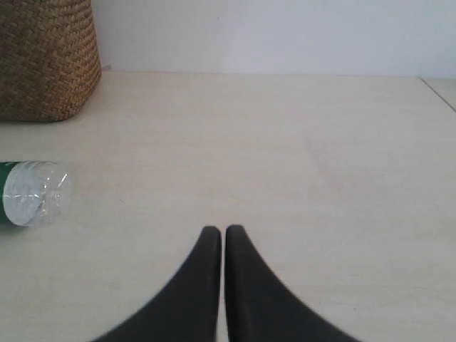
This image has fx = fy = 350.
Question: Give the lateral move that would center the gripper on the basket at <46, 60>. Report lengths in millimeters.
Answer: 226 millimetres left.

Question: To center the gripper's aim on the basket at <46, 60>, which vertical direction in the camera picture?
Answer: Up.

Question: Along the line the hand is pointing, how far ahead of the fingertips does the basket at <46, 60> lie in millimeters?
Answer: About 369 millimetres.

